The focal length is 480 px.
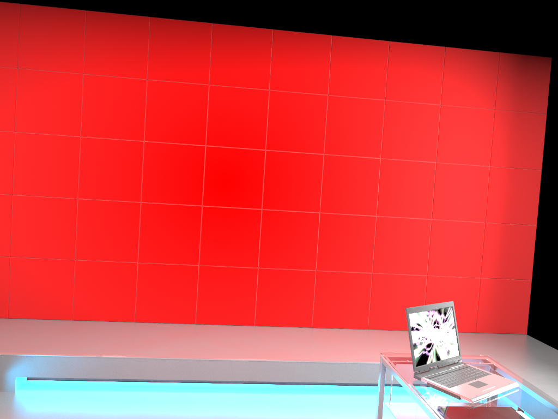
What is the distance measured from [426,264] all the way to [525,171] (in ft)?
4.01

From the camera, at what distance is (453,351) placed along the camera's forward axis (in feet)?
7.18

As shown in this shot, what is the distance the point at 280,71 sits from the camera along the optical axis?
4.04 metres

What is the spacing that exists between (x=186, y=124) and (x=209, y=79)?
42 centimetres

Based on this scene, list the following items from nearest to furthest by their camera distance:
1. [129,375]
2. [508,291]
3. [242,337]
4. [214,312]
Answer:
[129,375] → [242,337] → [214,312] → [508,291]

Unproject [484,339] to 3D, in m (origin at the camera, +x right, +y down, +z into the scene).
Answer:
(1.77, 1.12, 4.17)

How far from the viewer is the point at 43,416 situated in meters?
2.88

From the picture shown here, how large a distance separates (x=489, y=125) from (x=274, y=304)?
2.46m

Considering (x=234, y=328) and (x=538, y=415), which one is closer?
(x=538, y=415)

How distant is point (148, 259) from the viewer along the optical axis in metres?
4.00

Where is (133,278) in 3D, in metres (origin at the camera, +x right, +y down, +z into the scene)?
(-1.20, 0.57, 4.00)

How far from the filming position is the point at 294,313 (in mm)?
4165

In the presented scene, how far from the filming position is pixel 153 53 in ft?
12.9

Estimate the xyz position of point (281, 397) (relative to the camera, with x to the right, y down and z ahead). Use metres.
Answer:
(0.02, 1.30, 3.34)

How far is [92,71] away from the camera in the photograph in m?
3.88

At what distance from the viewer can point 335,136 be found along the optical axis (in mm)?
4120

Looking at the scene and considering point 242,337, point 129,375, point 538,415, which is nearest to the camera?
point 538,415

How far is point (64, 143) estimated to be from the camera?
3880 mm

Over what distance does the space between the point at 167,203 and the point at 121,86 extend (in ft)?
3.32

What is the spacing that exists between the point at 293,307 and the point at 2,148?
8.82ft

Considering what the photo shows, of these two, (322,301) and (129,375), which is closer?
(129,375)

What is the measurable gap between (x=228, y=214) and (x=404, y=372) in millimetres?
2290

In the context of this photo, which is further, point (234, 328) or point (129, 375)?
point (234, 328)
